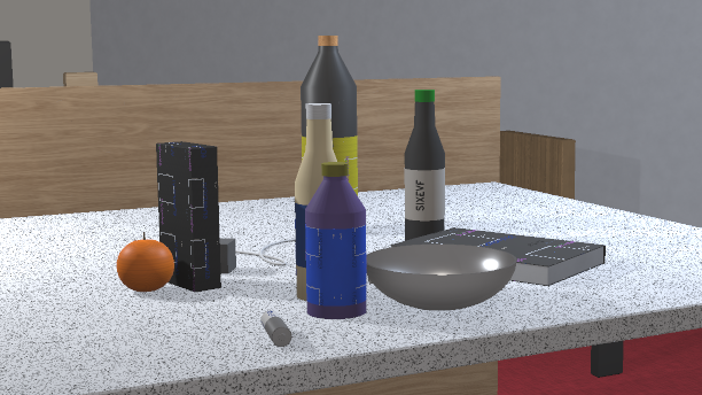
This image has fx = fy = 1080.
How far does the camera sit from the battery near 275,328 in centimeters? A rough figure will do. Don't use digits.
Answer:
One hundred nine centimetres.
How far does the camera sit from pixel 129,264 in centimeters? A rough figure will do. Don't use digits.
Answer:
One hundred thirty-one centimetres.
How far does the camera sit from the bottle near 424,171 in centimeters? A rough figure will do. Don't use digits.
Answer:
One hundred fifty-eight centimetres.
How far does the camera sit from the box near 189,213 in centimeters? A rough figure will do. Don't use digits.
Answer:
One hundred thirty-two centimetres.
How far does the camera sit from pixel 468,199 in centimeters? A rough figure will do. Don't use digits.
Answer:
Two hundred six centimetres.
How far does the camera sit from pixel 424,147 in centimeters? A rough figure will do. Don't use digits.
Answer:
One hundred fifty-seven centimetres.
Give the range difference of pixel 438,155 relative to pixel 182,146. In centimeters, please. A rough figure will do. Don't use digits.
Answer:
Twenty-five centimetres.
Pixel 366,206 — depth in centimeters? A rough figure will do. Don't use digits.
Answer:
One hundred ninety-nine centimetres.
